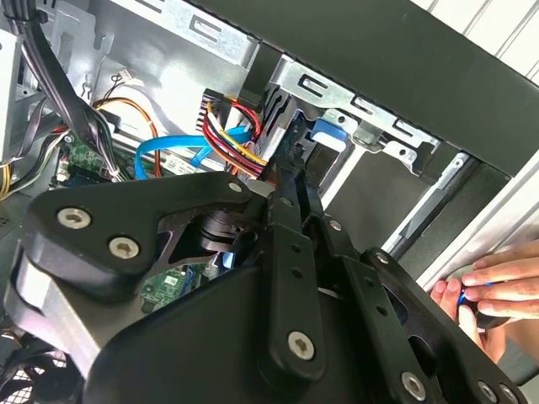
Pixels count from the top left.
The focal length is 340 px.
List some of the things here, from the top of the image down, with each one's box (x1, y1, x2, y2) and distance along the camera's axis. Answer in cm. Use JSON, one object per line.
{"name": "black cable bundle", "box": [2, 0, 129, 181], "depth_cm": 14.9}
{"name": "black cable bundle", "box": [15, 97, 47, 159], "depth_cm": 21.9}
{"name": "multicolored wire bundle", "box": [203, 102, 267, 178], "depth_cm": 15.7}
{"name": "blue flat cable", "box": [134, 126, 251, 179], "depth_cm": 21.8}
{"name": "multicolored wire bundle", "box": [0, 129, 71, 200], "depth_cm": 29.6}
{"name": "green circuit board", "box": [66, 136, 153, 180], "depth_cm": 30.7}
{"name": "green circuit board", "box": [141, 268, 189, 314], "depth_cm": 39.3}
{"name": "black computer fan", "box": [0, 336, 83, 404], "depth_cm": 33.3}

